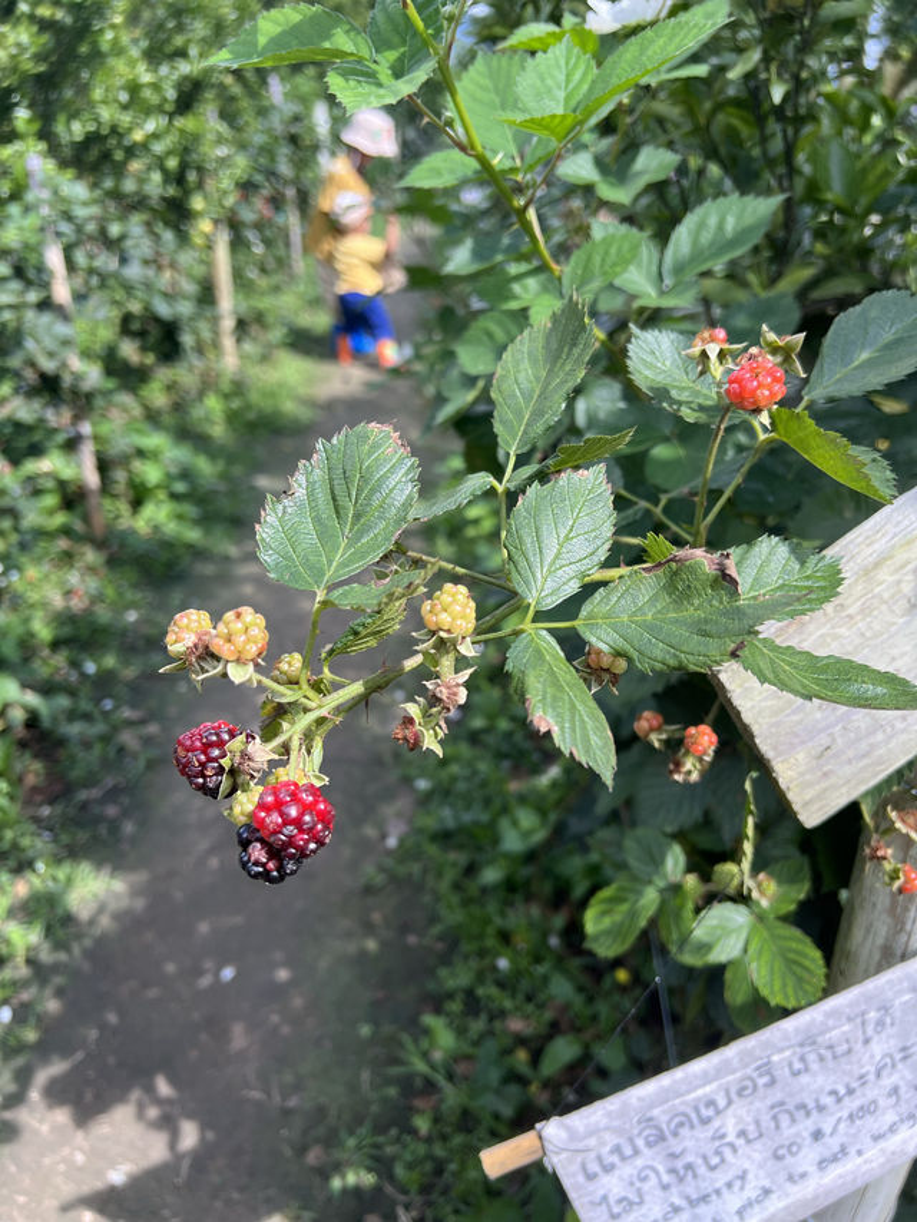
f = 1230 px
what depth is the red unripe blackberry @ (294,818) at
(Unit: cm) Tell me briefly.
34.1 cm, roughly.

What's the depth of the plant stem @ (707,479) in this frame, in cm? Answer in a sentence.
I'd say 41.0 cm.

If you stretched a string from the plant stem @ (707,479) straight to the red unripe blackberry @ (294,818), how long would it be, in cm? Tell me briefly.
17.8 cm or so.

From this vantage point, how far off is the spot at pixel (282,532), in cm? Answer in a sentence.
It's roughly 38.7 cm from the lens.

